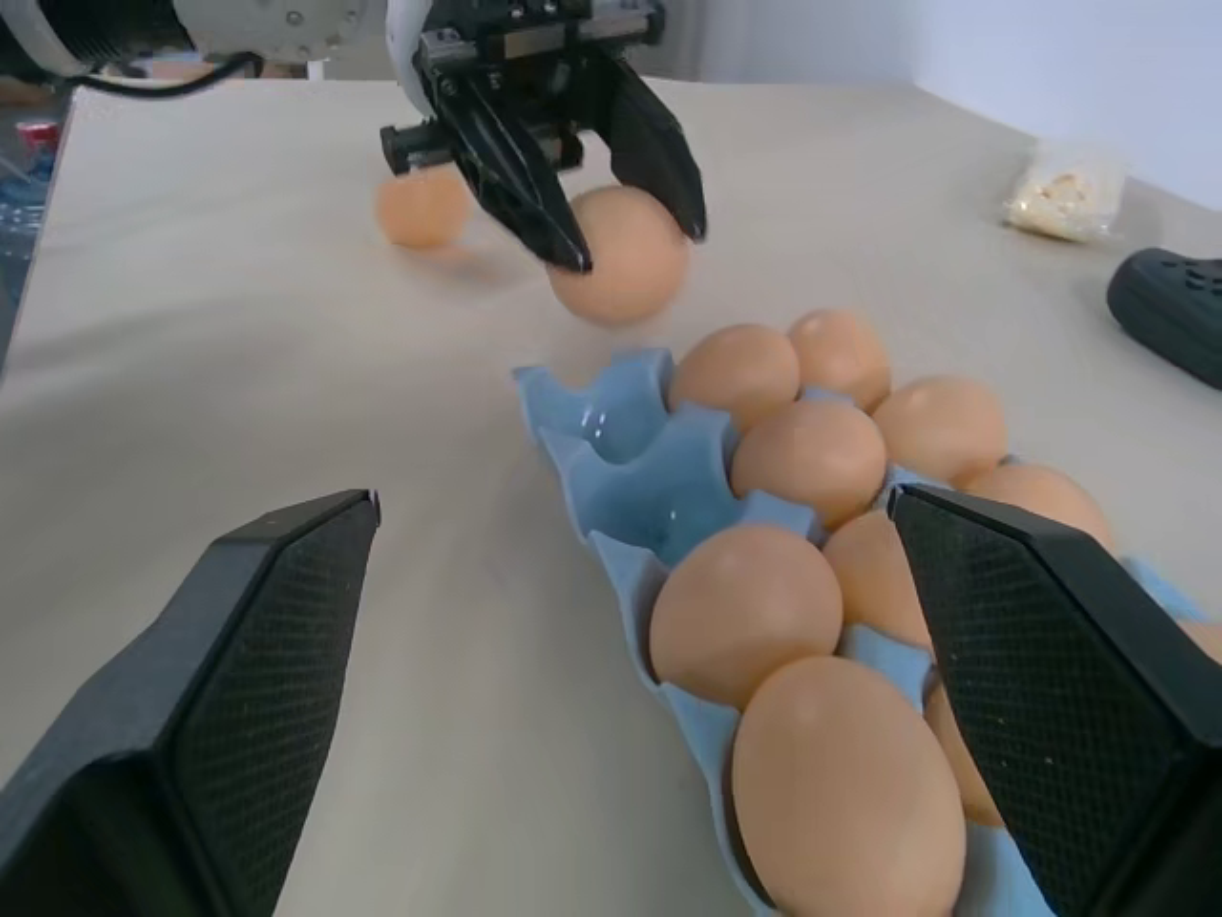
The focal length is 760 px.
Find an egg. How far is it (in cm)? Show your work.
Position in the image: (846, 793)
Edges: (732, 787), (955, 787)
Apparent span = 955 − 732 = 223 px
True span ≈ 4.1 cm
Depth = focal length × true span / apparent span = 760 × 4.1 / 223 = 14.0 cm
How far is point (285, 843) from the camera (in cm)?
7.3
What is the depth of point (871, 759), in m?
0.14
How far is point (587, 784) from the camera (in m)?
0.18
